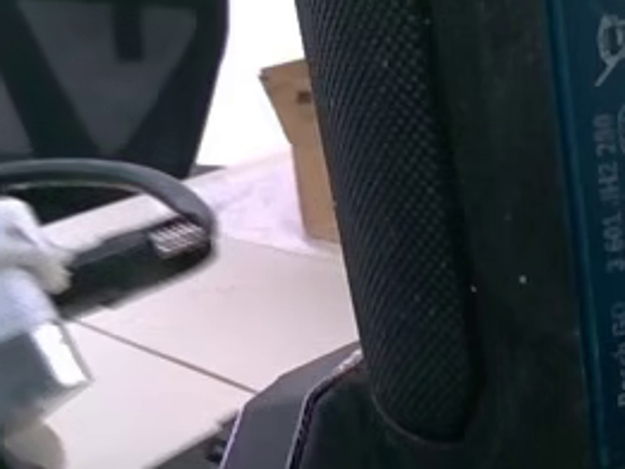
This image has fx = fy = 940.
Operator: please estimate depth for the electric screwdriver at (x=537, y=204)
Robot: About 2.5 in.
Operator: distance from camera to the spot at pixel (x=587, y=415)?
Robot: Maybe 2.7 in.
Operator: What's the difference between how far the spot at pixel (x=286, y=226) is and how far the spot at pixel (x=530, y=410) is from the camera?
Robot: The spot at pixel (x=286, y=226) is farther by 23.3 in.
